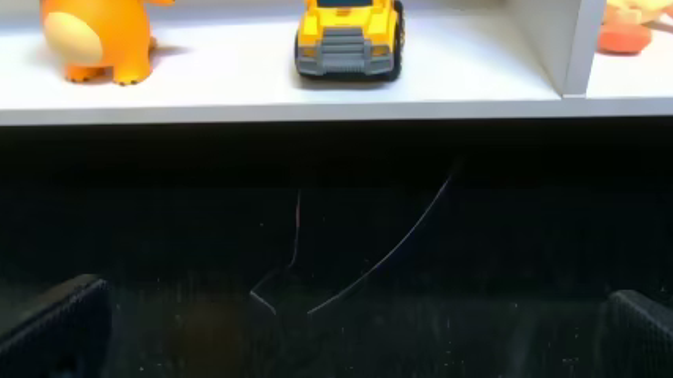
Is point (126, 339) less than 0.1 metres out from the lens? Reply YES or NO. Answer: NO
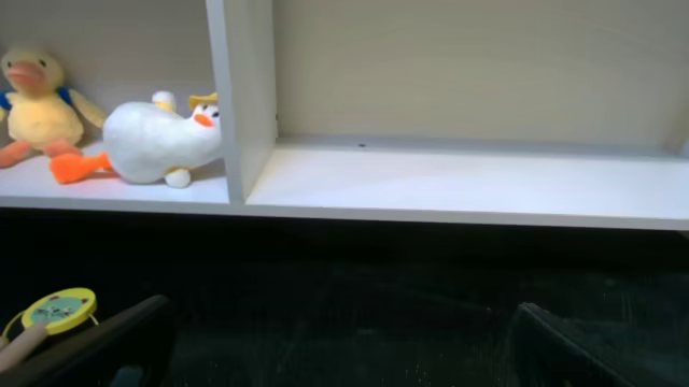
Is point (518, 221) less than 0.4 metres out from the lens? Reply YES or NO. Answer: YES
